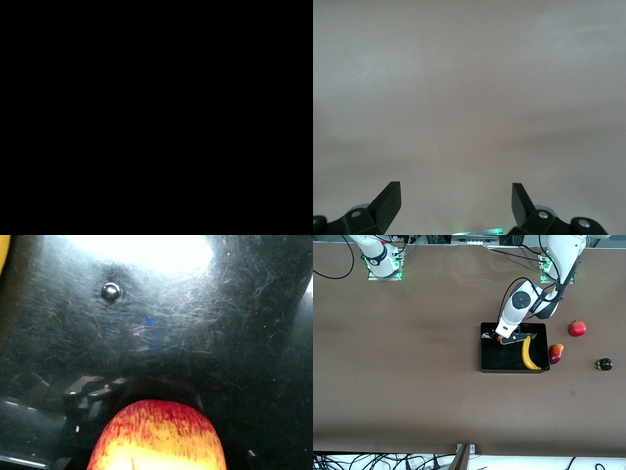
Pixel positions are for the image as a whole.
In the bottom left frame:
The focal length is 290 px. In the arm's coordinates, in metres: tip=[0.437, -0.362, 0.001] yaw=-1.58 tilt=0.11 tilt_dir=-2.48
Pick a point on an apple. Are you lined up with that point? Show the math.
Apple: pixel (155, 463)
Going straight down, the gripper lands at: (161, 458)
Error right in the image: about -0.002 m
Error up in the image: about 0.033 m
Image right, in the arm's axes = (cos(yaw), sin(yaw)) = (cos(-1.58), sin(-1.58)) = (-0.009, -1.000)
Image up, in the arm's axes = (-sin(yaw), cos(yaw)) = (1.000, -0.009)
Move = error right * image right + error up * image up = -0.002 * (-0.009, -1.000) + 0.033 * (1.000, -0.009) = (0.033, 0.002) m
Goal = tip + move = (0.437, -0.362) + (0.033, 0.002) = (0.470, -0.360) m
Length of the move = sqrt(0.033^2 + 0.002^2) = 0.033 m
Lined up (within 0.02 m)? 0.033 >= 0.02, so no
